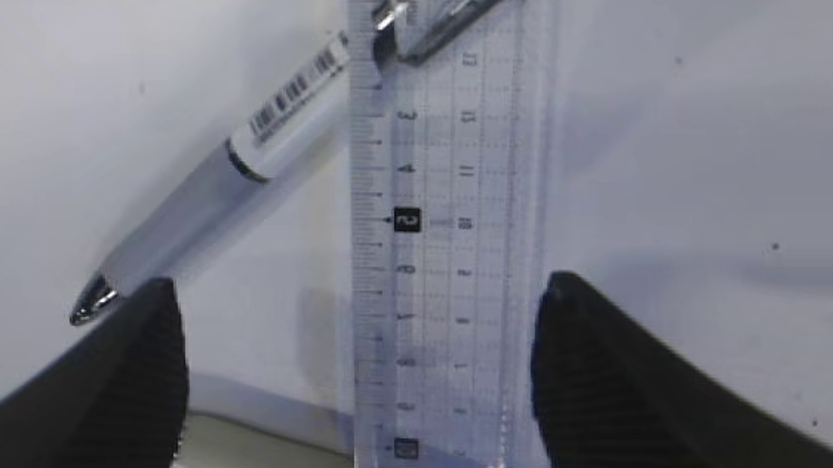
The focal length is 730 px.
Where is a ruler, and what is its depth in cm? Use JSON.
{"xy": [449, 131], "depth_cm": 13.6}
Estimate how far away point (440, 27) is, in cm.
12.7
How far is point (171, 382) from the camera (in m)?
0.110
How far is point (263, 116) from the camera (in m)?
0.135
